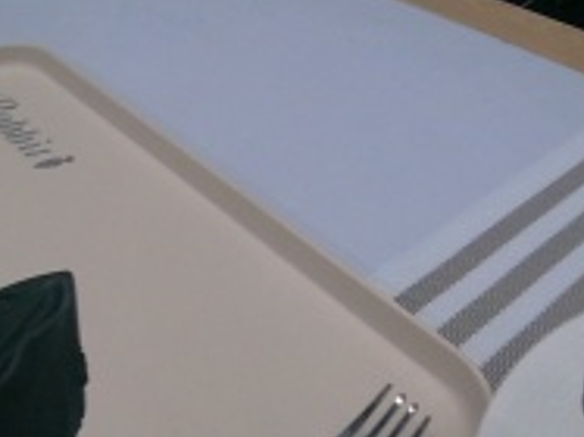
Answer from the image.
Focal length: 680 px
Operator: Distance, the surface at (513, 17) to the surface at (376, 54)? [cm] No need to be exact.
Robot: 13 cm
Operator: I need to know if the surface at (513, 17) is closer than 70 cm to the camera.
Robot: Yes
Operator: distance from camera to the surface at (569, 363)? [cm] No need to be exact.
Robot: 21 cm
